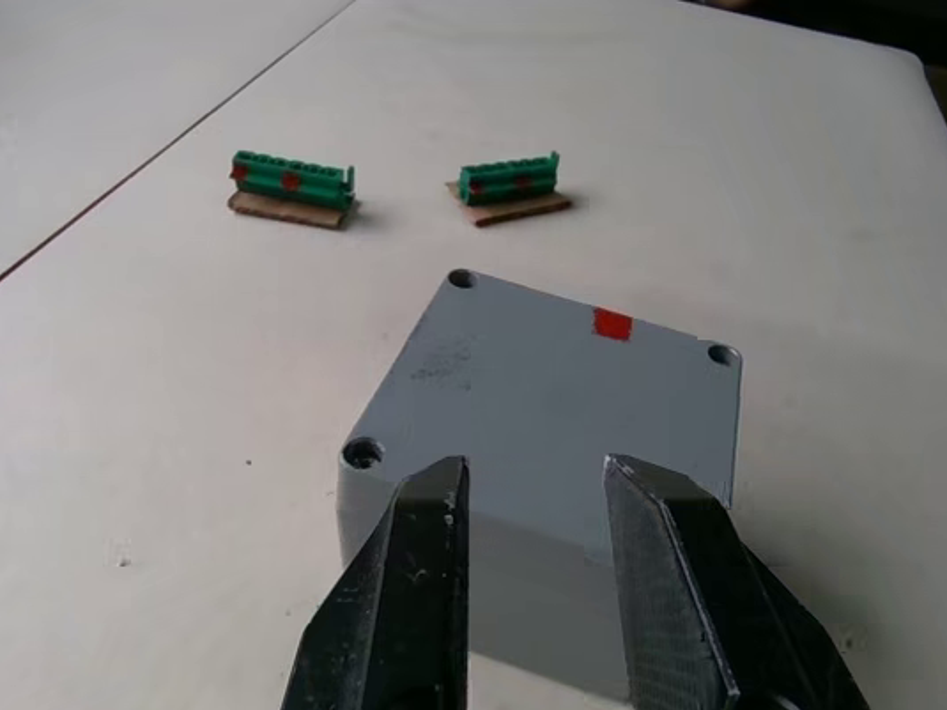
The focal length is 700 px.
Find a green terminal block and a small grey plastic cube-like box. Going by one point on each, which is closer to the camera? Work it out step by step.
Green terminal block: at (255, 172), depth ≈ 27.1 cm
Small grey plastic cube-like box: at (515, 379), depth ≈ 15.2 cm
Compare the depths: 15.2 < 27.1
Closer: small grey plastic cube-like box
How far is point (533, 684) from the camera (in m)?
0.165
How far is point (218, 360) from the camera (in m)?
0.222
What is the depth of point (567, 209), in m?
0.308
